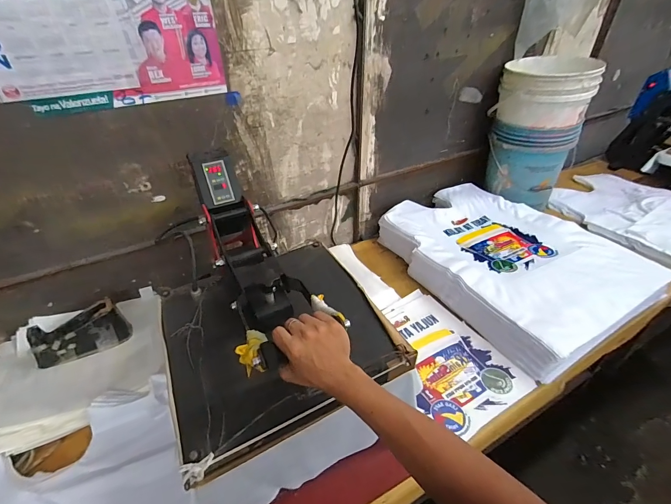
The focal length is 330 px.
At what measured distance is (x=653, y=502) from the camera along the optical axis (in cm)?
116.4

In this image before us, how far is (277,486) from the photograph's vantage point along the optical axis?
24.62 inches

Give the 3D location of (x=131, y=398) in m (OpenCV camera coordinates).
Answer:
(-0.466, 0.333, 0.733)

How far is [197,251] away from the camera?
0.976m

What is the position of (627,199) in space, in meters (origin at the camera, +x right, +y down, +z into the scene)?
(1.236, -0.222, 1.444)

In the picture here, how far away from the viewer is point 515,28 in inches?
48.40

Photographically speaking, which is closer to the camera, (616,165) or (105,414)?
(105,414)

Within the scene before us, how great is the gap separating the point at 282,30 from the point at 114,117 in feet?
1.518

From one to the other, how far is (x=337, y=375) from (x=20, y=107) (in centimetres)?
82.3

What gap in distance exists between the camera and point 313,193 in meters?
1.134

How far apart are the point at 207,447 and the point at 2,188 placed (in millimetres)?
736

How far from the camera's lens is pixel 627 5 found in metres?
1.694

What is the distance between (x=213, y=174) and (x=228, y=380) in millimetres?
463

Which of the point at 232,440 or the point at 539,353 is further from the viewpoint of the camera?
the point at 539,353

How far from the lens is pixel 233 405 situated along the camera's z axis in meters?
0.490

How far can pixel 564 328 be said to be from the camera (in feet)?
2.749

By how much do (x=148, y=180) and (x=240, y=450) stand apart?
69.9 cm

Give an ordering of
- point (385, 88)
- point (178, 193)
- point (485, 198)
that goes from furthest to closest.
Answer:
point (485, 198) → point (385, 88) → point (178, 193)

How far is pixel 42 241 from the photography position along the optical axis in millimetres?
787

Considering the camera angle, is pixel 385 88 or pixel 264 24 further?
pixel 385 88

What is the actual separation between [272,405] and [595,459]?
1578 mm

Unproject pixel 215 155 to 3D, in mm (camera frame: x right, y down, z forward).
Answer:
(-282, -225, 763)

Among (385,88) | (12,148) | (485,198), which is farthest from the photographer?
(485,198)
